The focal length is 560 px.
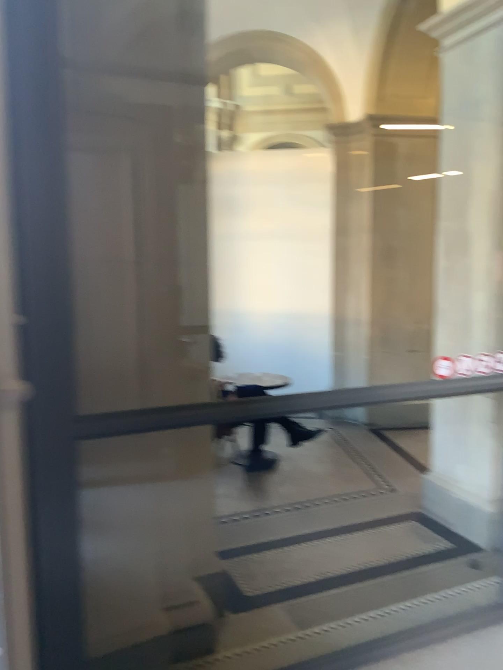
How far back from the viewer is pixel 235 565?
312 centimetres

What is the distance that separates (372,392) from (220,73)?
5.19 ft

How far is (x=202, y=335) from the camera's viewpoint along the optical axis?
2543mm

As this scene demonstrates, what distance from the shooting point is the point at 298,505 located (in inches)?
155

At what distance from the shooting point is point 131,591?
7.13ft

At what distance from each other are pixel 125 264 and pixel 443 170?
7.96 ft

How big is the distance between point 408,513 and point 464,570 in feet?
2.54

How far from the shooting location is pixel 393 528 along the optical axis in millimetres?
3584

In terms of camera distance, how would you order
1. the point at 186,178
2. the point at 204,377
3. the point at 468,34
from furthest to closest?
the point at 468,34 → the point at 204,377 → the point at 186,178

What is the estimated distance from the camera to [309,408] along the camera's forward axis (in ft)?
7.16

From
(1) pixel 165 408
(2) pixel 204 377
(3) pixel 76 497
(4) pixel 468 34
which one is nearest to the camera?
(3) pixel 76 497

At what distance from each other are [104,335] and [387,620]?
75.2 inches

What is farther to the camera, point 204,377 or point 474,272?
point 474,272

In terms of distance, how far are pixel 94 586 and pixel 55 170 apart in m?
1.49

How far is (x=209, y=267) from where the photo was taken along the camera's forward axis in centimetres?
256

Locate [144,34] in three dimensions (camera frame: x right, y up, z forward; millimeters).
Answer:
(-400, 1106, 2092)

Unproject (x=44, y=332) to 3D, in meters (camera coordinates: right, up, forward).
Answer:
(-0.64, -0.01, 1.72)

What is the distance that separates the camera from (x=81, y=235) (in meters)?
1.94

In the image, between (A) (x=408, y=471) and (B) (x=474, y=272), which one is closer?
(B) (x=474, y=272)

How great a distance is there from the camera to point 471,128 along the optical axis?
3402 millimetres

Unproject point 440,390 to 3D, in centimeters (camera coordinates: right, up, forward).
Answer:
(81, -27, 238)

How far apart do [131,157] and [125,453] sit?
111 cm

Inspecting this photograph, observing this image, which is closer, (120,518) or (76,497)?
(76,497)
